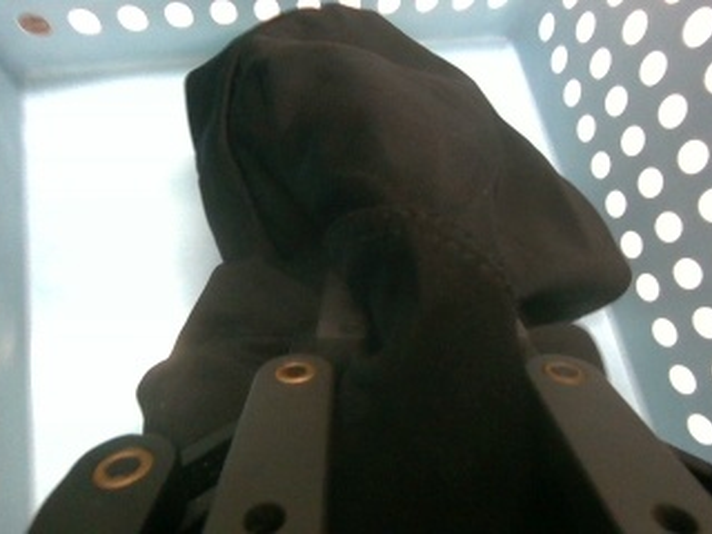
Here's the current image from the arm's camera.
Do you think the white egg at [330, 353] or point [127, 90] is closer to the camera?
Not in the image
Tell me how far into the scene point [277, 72] sits, measured from the camera. [inches]
4.7
Locate the cloth and estimate the distance from the camera (inches).
[386, 201], 3.8 inches
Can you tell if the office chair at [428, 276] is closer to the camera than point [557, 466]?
Not in frame
